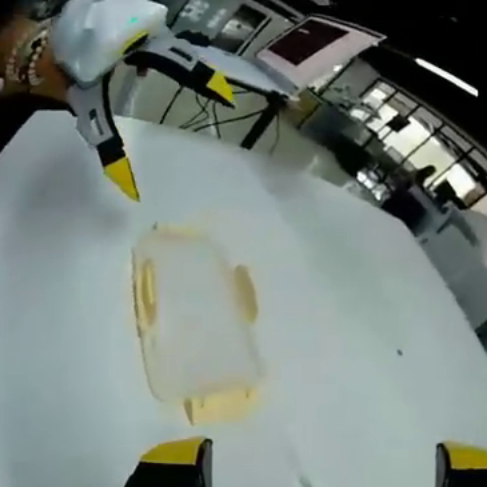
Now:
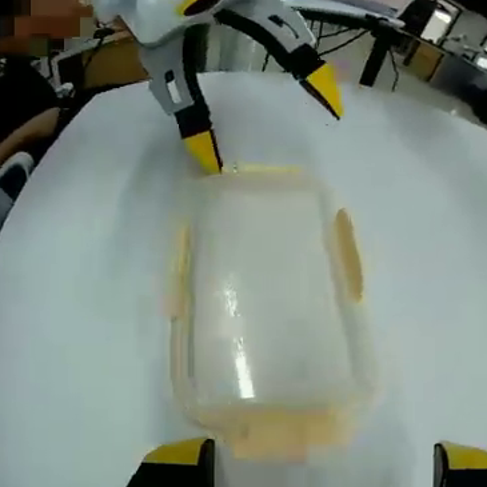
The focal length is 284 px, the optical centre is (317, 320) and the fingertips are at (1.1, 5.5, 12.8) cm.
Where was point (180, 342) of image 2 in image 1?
[149, 347]
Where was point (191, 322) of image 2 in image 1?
[154, 334]
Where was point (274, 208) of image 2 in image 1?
[190, 259]
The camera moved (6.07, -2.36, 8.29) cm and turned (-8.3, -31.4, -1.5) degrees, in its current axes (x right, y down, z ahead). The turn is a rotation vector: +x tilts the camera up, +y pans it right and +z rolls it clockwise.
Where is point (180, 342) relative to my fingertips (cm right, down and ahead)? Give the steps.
In image 1: (149, 347)
Lens distortion: too large to triangulate
Depth by eye ≈ 14.4 cm
Right of the camera ≈ -7.6 cm
Down from the camera ≈ 1.2 cm
Offset = (right, down, depth) - fingertips = (-7.6, 1.2, 14.4) - (1.1, 5.5, 12.8) = (-8.7, -4.3, 1.6) cm
If I closed now, would that point be between the fingertips? no
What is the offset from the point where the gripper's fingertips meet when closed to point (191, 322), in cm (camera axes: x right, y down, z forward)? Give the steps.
In image 1: (154, 334)
Lens distortion: too large to triangulate
Depth by eye ≈ 15.0 cm
Right of the camera ≈ -7.2 cm
Down from the camera ≈ 0.1 cm
Offset = (right, down, depth) - fingertips = (-7.2, 0.1, 15.0) - (1.1, 5.5, 12.8) = (-8.3, -5.4, 2.2) cm
If I closed now, would that point be between the fingertips? no
